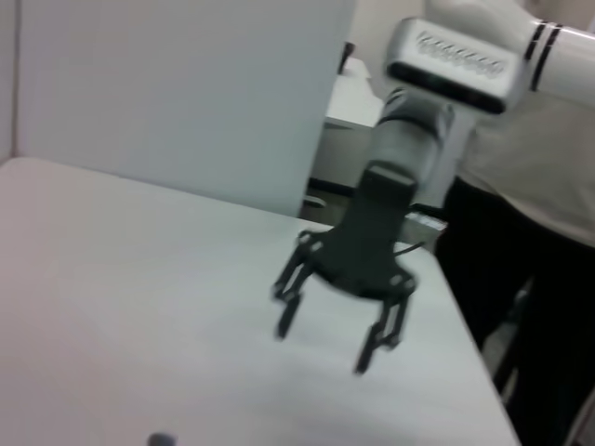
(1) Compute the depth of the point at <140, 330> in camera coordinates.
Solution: 502 mm.
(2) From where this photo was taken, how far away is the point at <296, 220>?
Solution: 778 mm.
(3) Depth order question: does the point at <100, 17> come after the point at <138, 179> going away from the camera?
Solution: No.
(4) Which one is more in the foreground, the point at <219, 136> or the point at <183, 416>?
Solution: The point at <183, 416>.
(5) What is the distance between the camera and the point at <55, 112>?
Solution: 712 mm.
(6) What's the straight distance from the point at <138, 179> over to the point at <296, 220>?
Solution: 218 mm.
